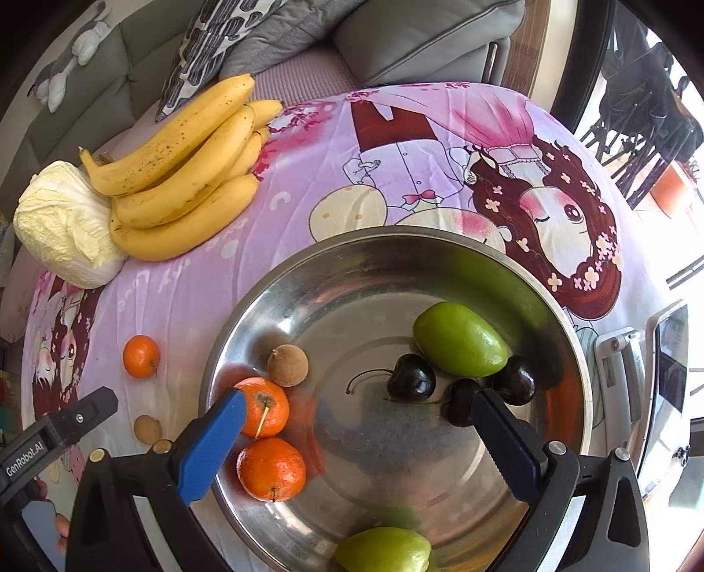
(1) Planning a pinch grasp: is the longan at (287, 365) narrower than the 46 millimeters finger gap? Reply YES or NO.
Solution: YES
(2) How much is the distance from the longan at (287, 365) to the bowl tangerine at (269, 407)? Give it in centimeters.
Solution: Around 2.6 centimeters.
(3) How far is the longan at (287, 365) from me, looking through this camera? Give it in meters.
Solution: Roughly 0.148 meters from the viewpoint.
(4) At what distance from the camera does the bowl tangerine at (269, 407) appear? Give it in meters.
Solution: About 0.134 meters.
